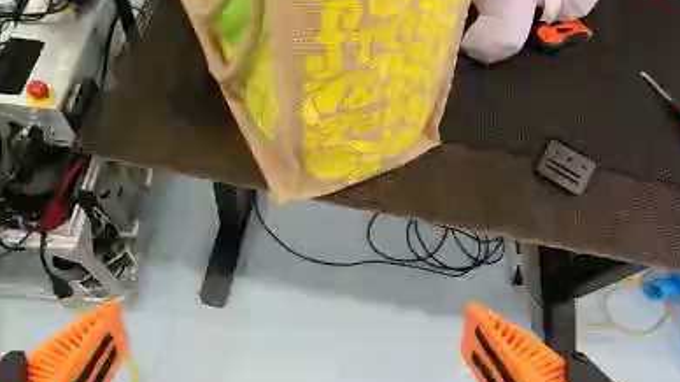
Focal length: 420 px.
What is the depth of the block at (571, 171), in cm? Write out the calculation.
Real span ≈ 6.0 cm
Edges: (542, 155), (588, 180)
Span in pixels = √((588 − 542)² + (180 − 155)²) = 52 px
Distance from the camera = focal length × real span / span in pixels = 420 × 6.0 / 52 = 48.5 cm
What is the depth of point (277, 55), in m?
0.302
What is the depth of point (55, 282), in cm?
69.7
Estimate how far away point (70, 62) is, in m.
0.671
